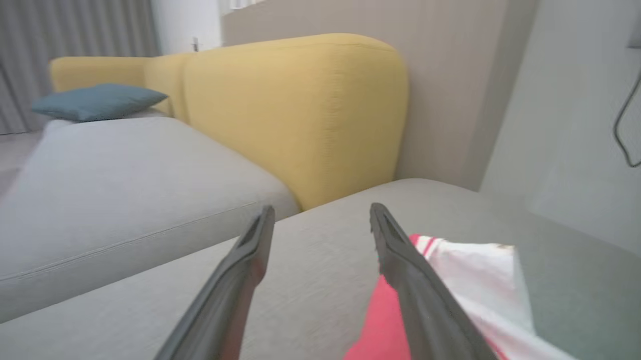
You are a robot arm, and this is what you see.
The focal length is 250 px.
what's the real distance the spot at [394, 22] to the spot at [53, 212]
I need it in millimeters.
Around 869 mm.
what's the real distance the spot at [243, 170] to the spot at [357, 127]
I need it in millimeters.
Around 308 mm.
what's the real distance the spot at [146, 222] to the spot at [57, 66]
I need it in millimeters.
Around 2451 mm.
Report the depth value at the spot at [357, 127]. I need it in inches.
Around 22.0 in.
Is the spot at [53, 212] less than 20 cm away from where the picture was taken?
Nope.
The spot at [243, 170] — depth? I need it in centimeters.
Around 63.4 cm.
